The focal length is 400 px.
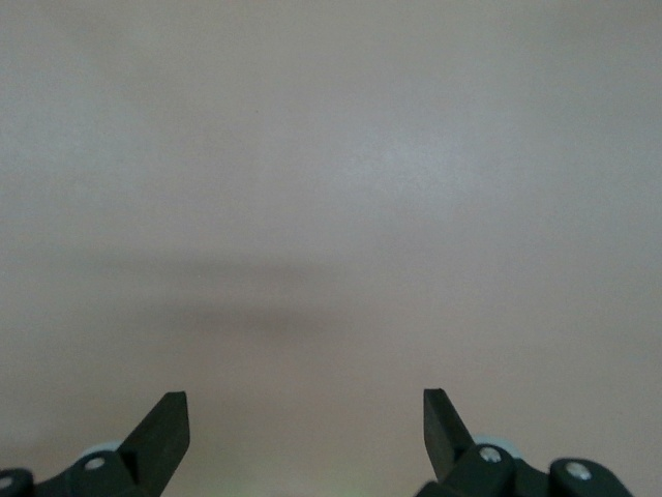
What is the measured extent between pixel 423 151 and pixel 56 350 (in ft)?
2.260

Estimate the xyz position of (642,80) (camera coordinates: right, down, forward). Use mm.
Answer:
(461, -253, 591)

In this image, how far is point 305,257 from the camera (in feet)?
2.110

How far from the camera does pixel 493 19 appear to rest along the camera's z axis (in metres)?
0.587

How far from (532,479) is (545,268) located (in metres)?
0.601

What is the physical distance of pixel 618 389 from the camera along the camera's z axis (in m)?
0.651

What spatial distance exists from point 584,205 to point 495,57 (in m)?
0.265

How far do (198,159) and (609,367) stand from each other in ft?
2.435

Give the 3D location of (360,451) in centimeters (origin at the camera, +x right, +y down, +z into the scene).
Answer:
(4.6, 34.3, 67.7)

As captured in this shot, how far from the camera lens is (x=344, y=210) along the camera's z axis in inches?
24.88

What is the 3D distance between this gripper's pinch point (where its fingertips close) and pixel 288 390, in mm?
539

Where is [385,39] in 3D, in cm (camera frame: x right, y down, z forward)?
(7.7, -31.5, 59.6)

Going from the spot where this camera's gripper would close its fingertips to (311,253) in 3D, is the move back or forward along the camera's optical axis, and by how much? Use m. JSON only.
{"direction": "forward", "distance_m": 0.478}

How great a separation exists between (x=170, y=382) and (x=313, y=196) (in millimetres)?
396

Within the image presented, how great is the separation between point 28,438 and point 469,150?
0.886m

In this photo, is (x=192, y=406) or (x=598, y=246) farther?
(x=192, y=406)

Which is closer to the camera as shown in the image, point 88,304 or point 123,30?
point 123,30

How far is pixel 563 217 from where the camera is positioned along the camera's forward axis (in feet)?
2.035

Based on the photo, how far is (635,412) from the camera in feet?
2.147

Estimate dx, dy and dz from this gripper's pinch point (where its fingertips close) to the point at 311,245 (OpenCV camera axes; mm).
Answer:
(-24, -66, 477)

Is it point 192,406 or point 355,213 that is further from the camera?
point 192,406

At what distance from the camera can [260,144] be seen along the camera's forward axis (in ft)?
2.036

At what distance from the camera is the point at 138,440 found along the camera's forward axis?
0.377 ft

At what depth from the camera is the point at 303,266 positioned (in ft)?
2.116

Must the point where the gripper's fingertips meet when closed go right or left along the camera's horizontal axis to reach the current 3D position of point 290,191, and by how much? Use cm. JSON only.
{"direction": "left", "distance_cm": 5.7}
